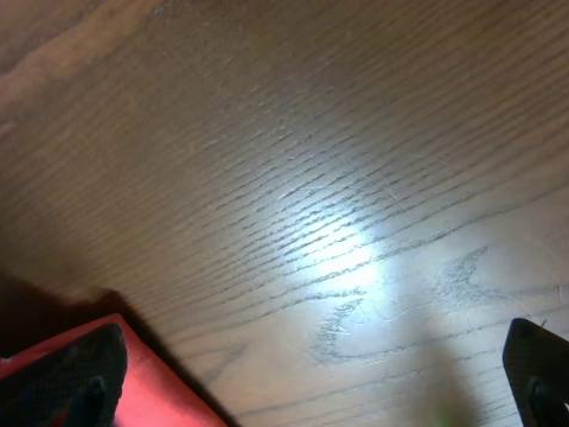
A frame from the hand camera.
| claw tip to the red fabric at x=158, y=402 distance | 22.0cm. |
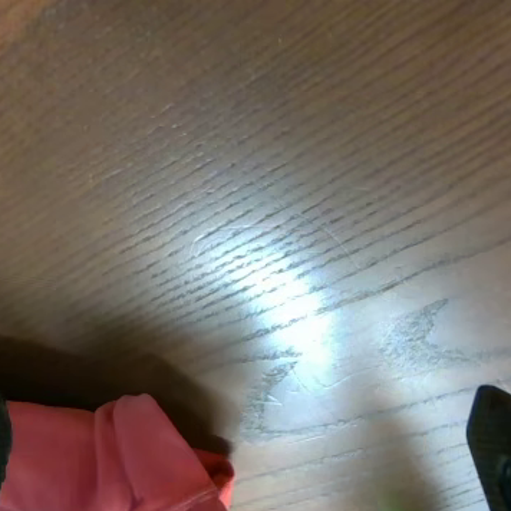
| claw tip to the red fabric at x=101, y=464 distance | 14.9cm. |
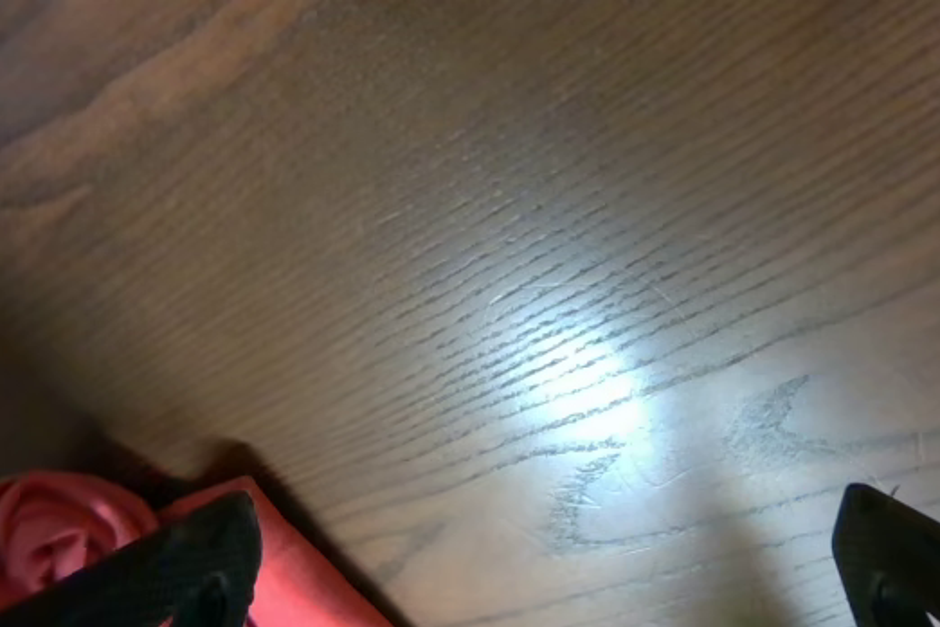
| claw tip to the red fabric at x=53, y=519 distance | 24.1cm. |
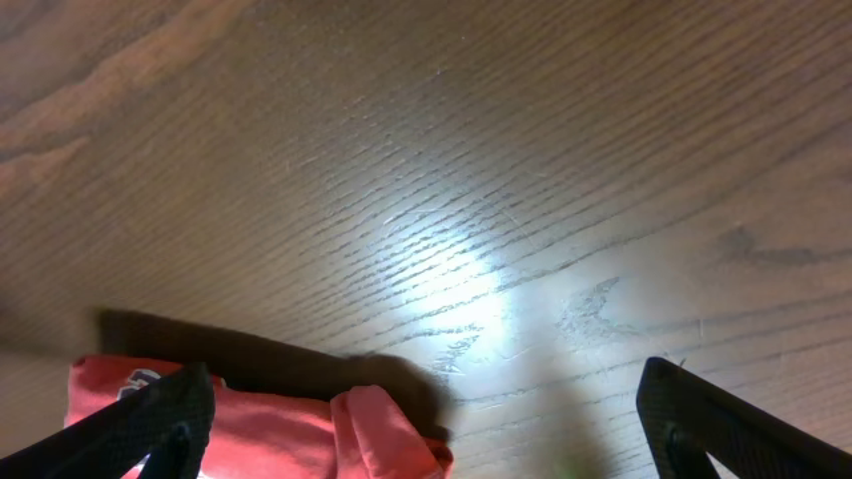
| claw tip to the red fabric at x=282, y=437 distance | 17.9cm. |
